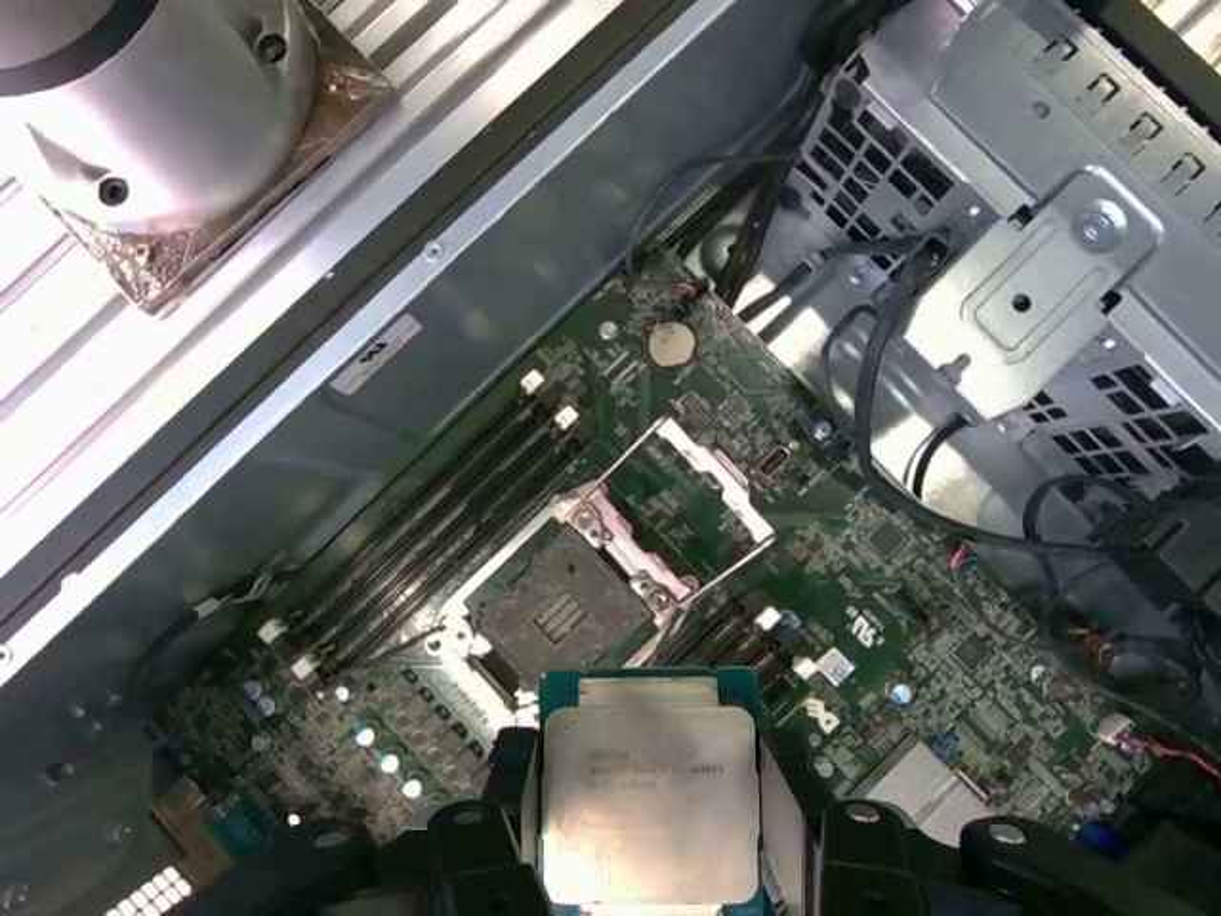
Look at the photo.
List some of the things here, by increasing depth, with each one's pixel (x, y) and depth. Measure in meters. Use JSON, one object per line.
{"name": "black cable", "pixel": [1200, 628], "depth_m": 0.251}
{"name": "black cable", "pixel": [918, 268], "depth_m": 0.262}
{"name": "black cable", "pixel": [140, 680], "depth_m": 0.277}
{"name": "silver metal cylinder", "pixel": [124, 115], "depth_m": 0.287}
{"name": "black cable", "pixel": [1059, 651], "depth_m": 0.300}
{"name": "black cable", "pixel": [1063, 649], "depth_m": 0.302}
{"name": "black cable", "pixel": [1033, 514], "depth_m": 0.306}
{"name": "black cable", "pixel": [889, 247], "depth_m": 0.309}
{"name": "green computer motherboard", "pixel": [651, 483], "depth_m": 0.323}
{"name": "black cable", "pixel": [954, 424], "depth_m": 0.327}
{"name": "black cable", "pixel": [748, 243], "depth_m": 0.338}
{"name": "black cable", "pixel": [802, 271], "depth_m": 0.343}
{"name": "black cable", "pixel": [704, 218], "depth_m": 0.345}

